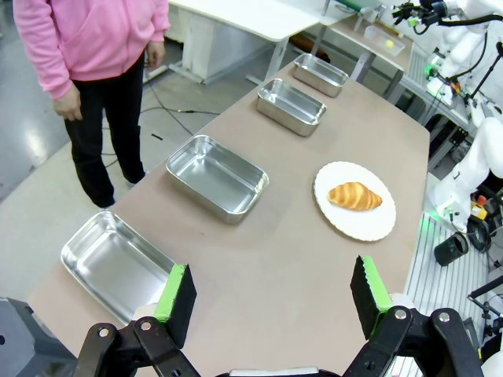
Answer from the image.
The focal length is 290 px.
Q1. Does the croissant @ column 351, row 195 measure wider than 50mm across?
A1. yes

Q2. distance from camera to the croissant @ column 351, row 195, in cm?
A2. I'd estimate 61.1cm.

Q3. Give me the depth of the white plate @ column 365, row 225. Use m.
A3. About 0.613m.

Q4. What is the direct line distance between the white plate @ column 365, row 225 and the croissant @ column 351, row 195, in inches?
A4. About 3.1in.

